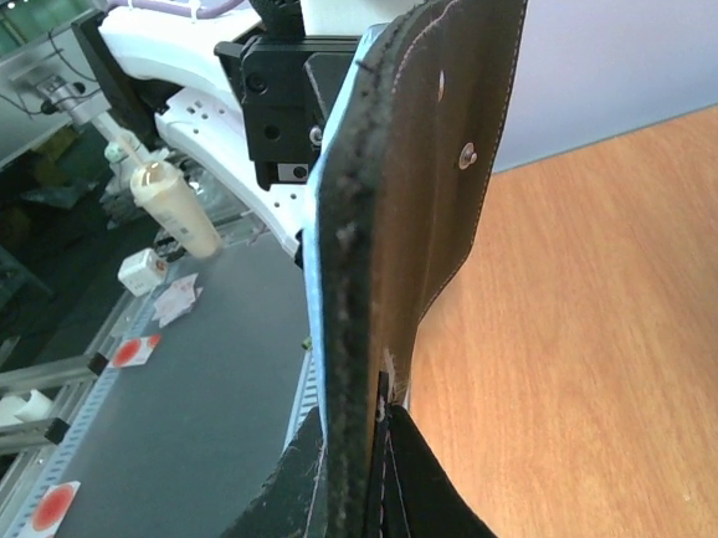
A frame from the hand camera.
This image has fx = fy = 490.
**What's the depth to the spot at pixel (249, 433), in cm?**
Maybe 53.5cm.

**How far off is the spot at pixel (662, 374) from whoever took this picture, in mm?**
391mm.

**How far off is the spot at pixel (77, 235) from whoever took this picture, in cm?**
I'd estimate 412.3cm.

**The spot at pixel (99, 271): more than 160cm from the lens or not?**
yes

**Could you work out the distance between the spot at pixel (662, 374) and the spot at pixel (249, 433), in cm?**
About 40.2cm, straight-line.

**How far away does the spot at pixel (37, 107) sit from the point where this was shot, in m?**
0.812m from the camera.

